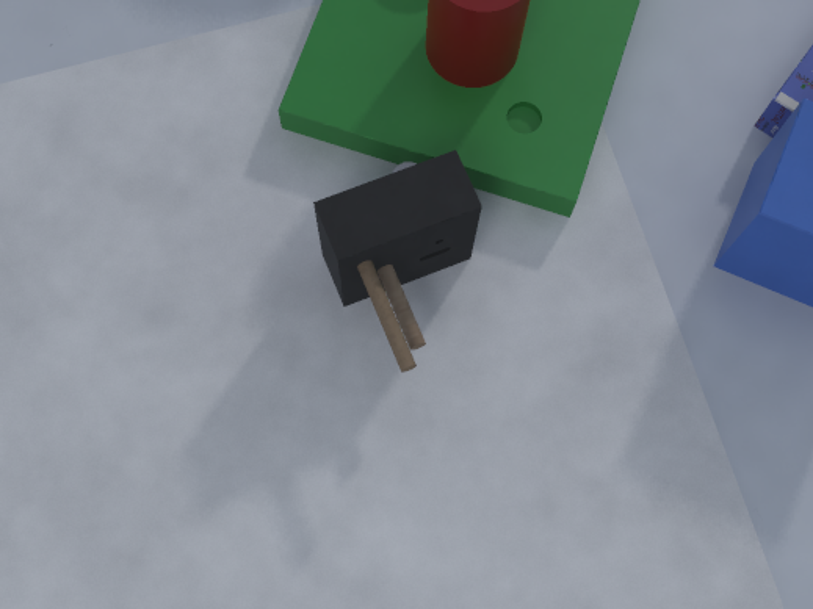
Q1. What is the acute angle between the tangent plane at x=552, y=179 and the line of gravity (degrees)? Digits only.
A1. 90

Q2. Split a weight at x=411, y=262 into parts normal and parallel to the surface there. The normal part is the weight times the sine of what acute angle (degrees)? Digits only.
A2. 0

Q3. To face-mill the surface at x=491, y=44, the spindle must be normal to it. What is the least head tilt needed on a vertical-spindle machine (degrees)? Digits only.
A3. 90

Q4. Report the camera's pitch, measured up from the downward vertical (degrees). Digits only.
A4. 19

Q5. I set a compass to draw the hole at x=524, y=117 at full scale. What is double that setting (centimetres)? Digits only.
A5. 1.9

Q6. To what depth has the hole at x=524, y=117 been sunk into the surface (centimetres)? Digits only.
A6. 0.5

